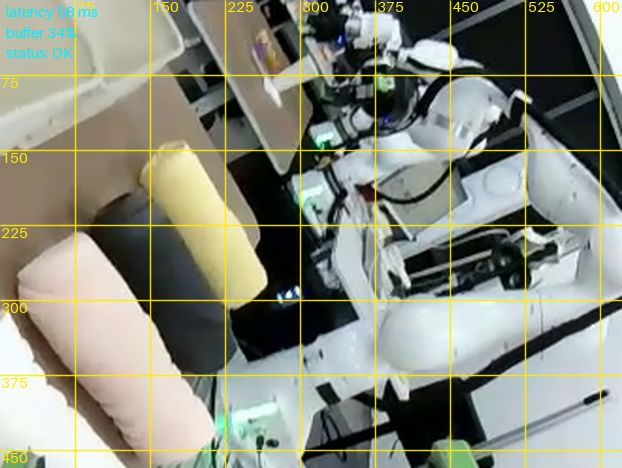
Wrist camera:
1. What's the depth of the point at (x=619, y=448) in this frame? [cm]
273
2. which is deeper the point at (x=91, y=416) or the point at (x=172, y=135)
point at (x=172, y=135)
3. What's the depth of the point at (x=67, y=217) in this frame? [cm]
64
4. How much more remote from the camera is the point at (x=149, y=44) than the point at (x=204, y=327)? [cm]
13
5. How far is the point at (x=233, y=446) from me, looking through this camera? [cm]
103
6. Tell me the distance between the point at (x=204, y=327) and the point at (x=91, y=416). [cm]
17
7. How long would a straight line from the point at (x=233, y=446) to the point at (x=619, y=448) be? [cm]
234
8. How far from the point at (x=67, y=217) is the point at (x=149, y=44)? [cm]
28
